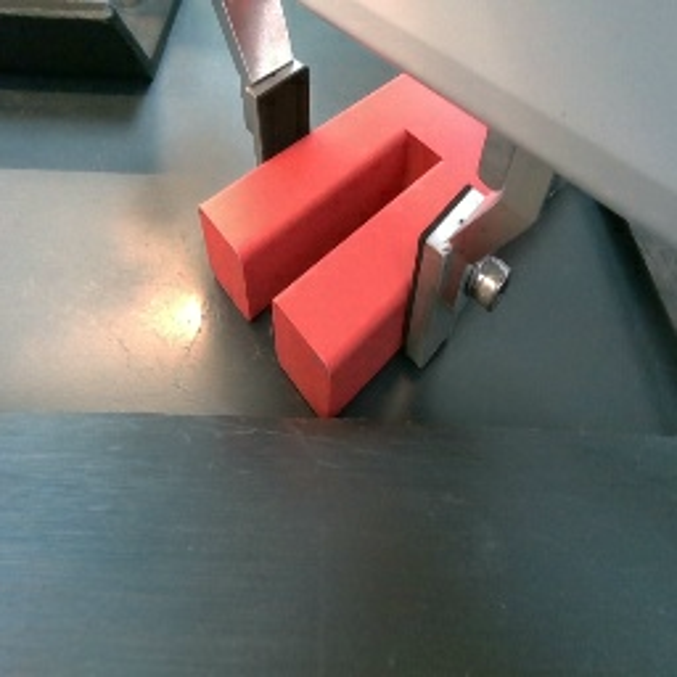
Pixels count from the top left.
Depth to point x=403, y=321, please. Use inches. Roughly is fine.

roughly 5 in

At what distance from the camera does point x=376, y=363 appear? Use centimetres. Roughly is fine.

roughly 13 cm

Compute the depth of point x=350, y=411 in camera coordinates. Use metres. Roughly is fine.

roughly 0.13 m

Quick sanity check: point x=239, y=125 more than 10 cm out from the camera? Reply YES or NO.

YES

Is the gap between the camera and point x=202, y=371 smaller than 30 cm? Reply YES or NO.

YES

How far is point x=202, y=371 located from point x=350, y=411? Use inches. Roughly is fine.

roughly 2 in

